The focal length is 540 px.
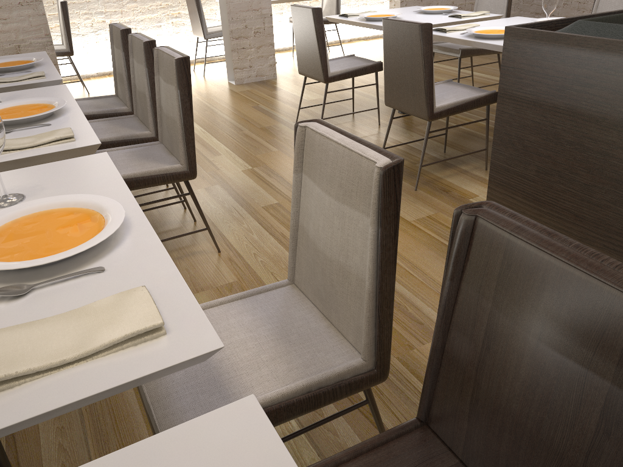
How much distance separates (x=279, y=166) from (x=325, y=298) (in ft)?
7.43

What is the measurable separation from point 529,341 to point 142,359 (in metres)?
0.55

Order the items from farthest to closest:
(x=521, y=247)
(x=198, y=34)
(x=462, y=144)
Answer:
(x=198, y=34) → (x=462, y=144) → (x=521, y=247)

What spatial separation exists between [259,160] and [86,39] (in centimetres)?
377

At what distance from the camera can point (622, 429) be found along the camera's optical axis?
66cm

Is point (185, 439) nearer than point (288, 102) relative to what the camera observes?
Yes

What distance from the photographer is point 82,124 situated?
187 cm

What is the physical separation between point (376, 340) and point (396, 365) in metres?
0.72

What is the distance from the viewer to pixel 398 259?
7.91 feet

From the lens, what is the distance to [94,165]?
1493 millimetres

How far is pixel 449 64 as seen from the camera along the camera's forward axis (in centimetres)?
609

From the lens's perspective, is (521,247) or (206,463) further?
(521,247)

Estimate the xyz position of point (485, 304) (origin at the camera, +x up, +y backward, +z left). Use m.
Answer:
(-0.14, -0.83, -0.27)

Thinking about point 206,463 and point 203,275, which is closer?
point 206,463

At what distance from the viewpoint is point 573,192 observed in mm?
1894

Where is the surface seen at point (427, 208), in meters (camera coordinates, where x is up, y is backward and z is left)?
(0.01, -2.86, -0.61)

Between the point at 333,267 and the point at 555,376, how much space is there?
0.58m

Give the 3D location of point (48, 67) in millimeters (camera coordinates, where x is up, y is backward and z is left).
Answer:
(760, -2862, 1394)

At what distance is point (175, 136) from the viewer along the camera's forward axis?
7.67ft

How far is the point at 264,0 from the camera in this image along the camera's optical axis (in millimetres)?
5489

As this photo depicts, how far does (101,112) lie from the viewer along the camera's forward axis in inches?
124

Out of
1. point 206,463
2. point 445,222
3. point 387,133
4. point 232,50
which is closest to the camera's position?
point 206,463

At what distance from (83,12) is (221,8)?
174cm
